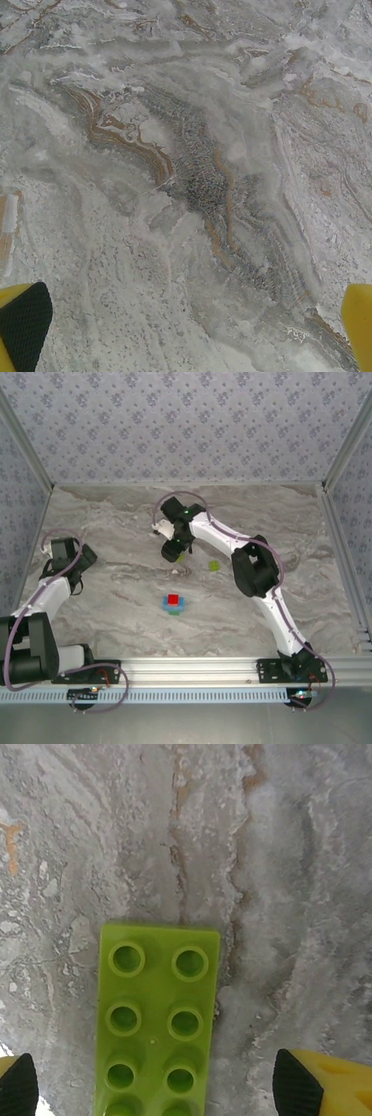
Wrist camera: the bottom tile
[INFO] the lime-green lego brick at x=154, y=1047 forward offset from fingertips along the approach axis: 1.3 cm
